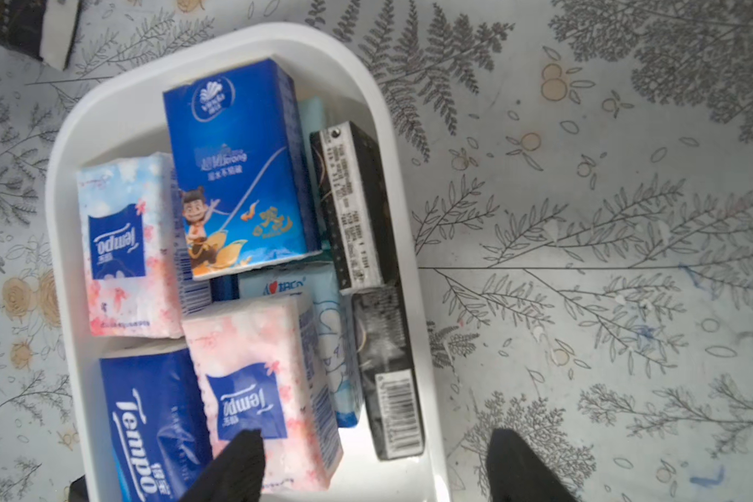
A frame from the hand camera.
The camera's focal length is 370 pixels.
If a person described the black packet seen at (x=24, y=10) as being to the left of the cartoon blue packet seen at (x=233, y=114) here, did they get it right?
Yes
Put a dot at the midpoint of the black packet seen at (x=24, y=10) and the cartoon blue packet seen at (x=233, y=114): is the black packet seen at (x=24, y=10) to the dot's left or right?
Left
